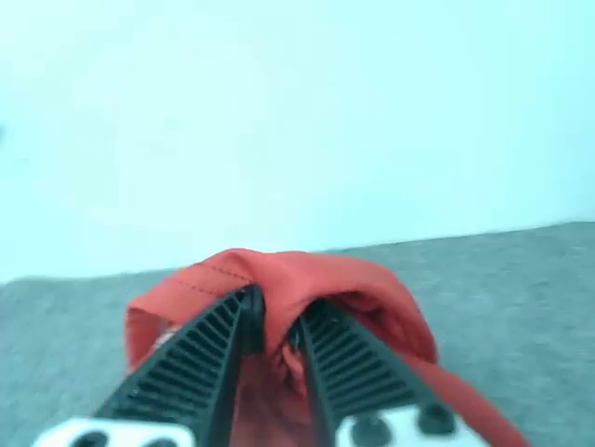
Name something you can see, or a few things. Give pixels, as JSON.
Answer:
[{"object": "red shirt", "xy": [363, 290]}]

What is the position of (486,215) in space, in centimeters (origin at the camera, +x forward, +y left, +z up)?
(54.7, -24.8, 1.1)

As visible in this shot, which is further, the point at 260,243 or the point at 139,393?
the point at 260,243

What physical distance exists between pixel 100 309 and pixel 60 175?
0.588 ft

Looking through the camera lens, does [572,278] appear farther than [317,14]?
Yes

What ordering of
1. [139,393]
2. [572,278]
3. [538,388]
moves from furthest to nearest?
[572,278], [538,388], [139,393]

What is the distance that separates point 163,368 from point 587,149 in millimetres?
564

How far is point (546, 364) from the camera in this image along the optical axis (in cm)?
41.2

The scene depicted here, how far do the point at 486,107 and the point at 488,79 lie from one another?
0.031 m

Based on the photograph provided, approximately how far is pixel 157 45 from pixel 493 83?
0.347 meters

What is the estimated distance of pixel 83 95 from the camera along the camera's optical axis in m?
0.429

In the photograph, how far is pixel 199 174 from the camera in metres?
0.505

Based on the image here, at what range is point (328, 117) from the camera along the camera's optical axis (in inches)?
18.49

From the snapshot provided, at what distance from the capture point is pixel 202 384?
0.300ft

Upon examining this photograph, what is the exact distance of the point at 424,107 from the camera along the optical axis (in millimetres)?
465

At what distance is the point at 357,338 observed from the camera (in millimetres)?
104

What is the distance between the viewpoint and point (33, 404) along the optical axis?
0.452 meters

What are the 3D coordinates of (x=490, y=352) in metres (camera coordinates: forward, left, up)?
(0.430, -0.198, -0.130)
